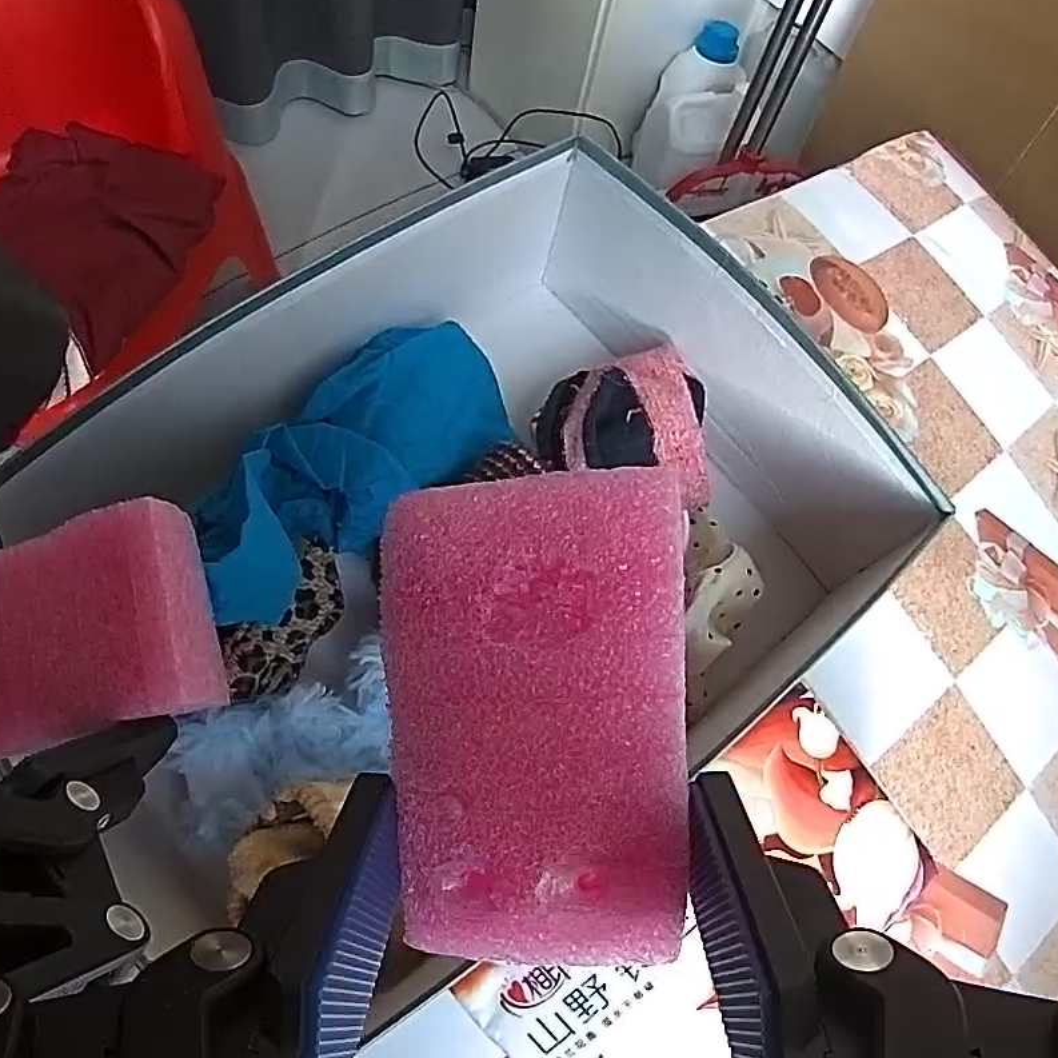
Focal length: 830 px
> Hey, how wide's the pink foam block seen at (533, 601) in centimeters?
4.1 cm.
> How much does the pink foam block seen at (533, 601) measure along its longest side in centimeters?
6.9 cm.
